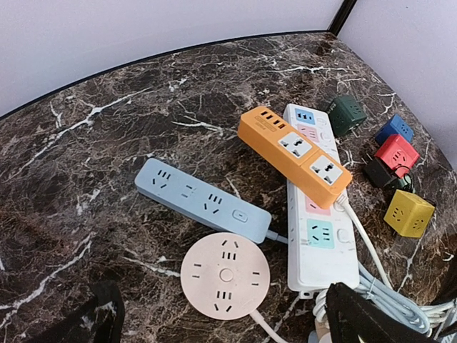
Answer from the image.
Work out how the tool tip must move in its own frame to touch the green socket cube seen at (346, 114).
A: left: 21.4 centimeters / up: 2.3 centimeters / forward: 33.2 centimeters
B: right: 21.4 centimeters / up: 2.3 centimeters / forward: 33.2 centimeters
C: right: 21.4 centimeters / down: 2.3 centimeters / forward: 33.2 centimeters
D: left: 21.4 centimeters / down: 2.3 centimeters / forward: 33.2 centimeters
B
Along the gripper's pointing direction, would the red socket cube seen at (395, 153) lie beyond a 17 centimeters advance?
A: No
B: Yes
B
How much more must the gripper move forward for its fingers to be level with the yellow socket cube seen at (408, 214)?
A: 7.4 centimeters
B: 11.8 centimeters
C: 18.7 centimeters
D: 29.8 centimeters
C
Is the yellow socket cube seen at (408, 214) on the gripper's right or left side?
A: left
B: right
B
